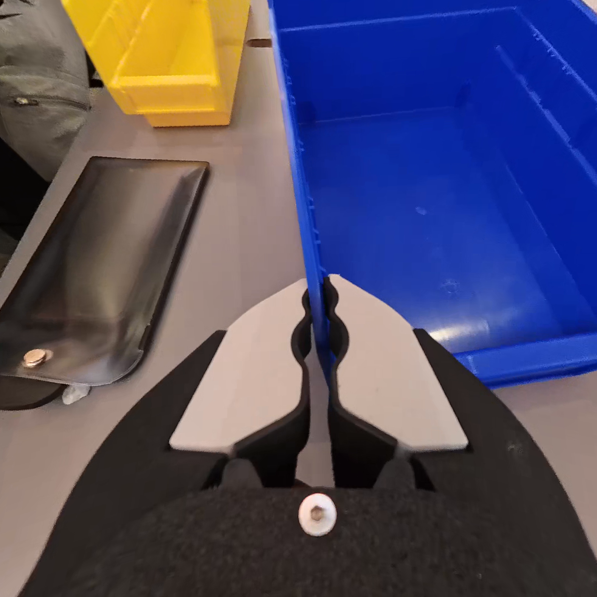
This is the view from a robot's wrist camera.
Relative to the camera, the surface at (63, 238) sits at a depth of 0.262 metres.
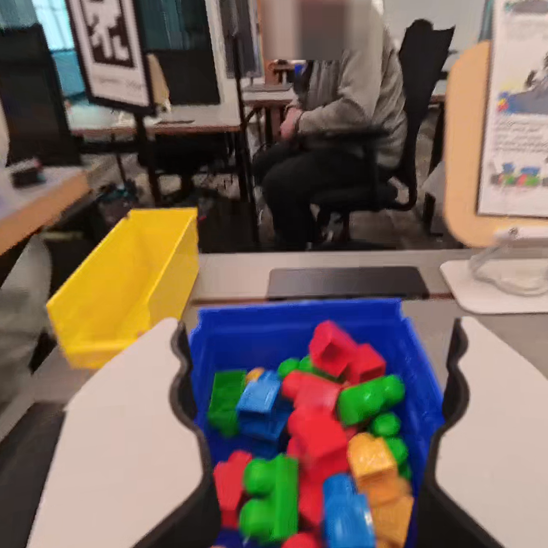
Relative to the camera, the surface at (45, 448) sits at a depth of 0.079 metres.
